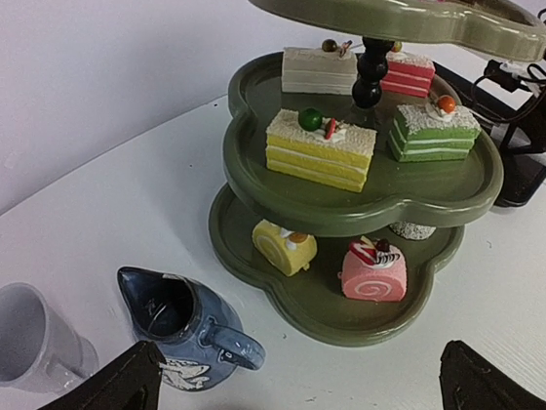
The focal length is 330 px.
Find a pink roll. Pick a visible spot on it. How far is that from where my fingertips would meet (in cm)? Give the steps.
Where the fingertips would meet: at (301, 365), depth: about 9.3 cm
Pink roll: at (374, 271), depth: about 26.6 cm
Forward = object depth - fingertip depth = 26.6 - 9.3 = 17.3 cm
Right of the fingertips: about 6.0 cm
Down from the fingertips: about 1.2 cm
Distance = sqrt(forward^2 + right^2 + down^2) = sqrt(17.3^2 + 6.0^2 + 1.2^2) = 18.4 cm
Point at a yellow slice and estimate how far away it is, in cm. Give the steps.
Location: (321, 147)
Opposite edges: (266, 137), (369, 163)
Apparent span = sqrt((369 - 266)^2 + (163 - 137)^2) = 106 px
True span: about 6.4 cm
Depth = focal length * true span / apparent span = 330 * 6.4 / 106 = 19.9 cm
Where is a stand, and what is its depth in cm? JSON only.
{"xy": [323, 302], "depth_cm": 29.2}
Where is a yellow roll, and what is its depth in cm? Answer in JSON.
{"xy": [285, 246], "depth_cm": 28.6}
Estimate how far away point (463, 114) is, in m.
0.226
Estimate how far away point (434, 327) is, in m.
0.280
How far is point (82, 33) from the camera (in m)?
0.331
